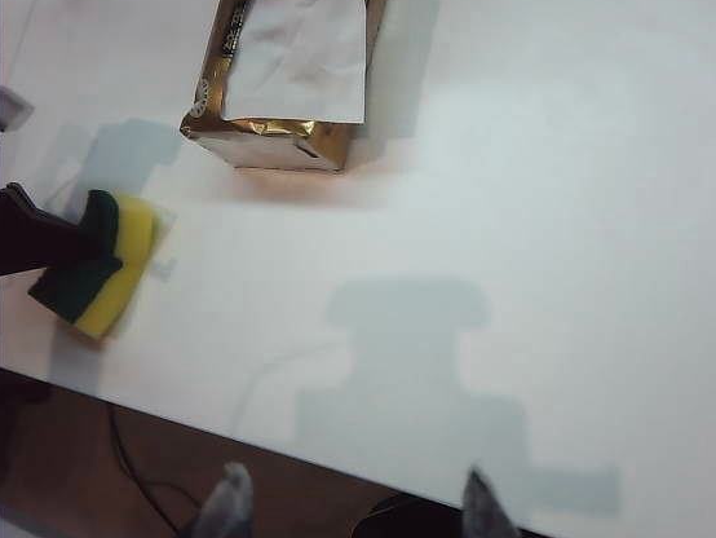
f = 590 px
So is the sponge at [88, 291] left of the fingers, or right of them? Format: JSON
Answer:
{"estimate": "left"}
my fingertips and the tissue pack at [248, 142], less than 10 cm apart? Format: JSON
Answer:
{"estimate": false}
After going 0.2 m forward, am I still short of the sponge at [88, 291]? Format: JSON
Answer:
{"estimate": true}
